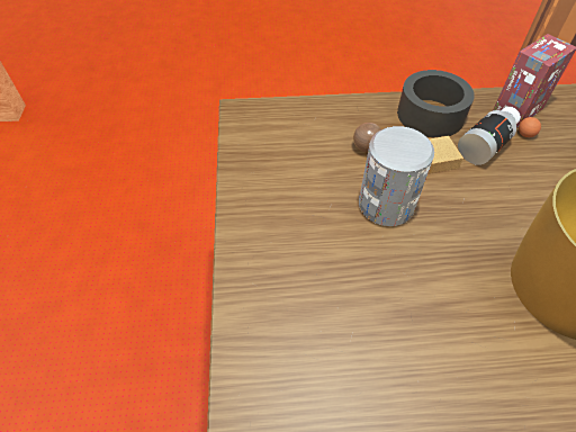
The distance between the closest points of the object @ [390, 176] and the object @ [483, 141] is 11 cm.
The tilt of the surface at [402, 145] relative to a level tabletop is 0°.
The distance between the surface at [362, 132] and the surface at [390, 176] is 15 cm.
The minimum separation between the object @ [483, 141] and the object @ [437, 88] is 2 cm.
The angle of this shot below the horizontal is 52°.
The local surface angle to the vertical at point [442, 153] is 90°.
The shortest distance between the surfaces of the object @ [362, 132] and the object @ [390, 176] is 5 cm.
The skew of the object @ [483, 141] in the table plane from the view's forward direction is 45°.
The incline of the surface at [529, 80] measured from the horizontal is 90°.
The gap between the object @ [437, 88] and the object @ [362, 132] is 6 cm.
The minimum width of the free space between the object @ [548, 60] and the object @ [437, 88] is 5 cm.
